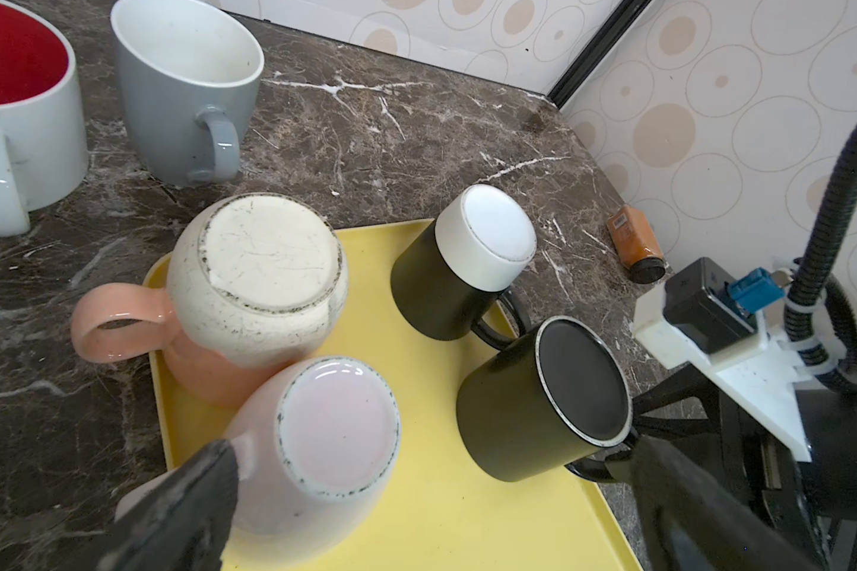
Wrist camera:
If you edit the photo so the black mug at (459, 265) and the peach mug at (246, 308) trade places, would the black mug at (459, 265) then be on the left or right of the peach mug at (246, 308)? left
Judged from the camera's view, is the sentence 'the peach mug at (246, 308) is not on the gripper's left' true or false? false
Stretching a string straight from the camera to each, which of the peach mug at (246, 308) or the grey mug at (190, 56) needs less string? the peach mug
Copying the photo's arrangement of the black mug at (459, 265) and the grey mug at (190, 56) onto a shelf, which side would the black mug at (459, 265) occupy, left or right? right
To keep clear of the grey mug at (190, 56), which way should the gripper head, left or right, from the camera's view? right
